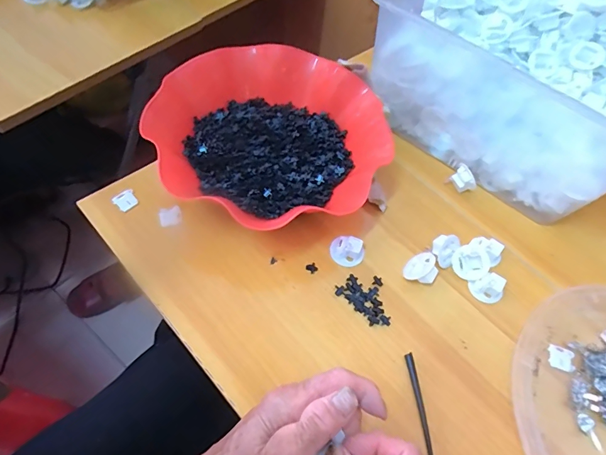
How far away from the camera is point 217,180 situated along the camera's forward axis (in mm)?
385

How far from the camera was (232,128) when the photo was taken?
40.0cm

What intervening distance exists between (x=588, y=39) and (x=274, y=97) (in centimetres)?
33.3

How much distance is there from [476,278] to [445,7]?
29.5 centimetres

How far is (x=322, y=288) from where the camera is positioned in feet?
1.203

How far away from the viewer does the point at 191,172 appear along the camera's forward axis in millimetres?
378

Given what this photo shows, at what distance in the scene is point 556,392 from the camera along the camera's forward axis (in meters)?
0.338

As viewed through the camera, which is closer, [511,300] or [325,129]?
[511,300]

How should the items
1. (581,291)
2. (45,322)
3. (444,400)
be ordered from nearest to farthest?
(444,400), (581,291), (45,322)

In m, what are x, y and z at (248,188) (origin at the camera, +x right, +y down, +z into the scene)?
(-0.052, -0.037, 0.389)

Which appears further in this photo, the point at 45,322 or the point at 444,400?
the point at 45,322

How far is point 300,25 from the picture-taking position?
0.734 meters

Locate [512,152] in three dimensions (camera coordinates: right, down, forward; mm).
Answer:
(222, -80, 432)

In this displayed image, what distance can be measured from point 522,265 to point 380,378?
0.184 metres

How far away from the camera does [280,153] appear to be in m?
0.415

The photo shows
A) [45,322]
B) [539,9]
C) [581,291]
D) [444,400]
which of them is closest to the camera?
[444,400]

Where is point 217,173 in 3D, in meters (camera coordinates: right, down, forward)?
(-0.081, -0.051, 0.385)

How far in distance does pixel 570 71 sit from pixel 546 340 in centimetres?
28.2

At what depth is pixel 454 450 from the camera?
314 mm

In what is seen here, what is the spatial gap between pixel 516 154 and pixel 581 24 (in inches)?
5.87

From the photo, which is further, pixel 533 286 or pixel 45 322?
pixel 45 322

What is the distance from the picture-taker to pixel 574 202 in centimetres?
39.0

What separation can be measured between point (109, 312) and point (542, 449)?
728 mm
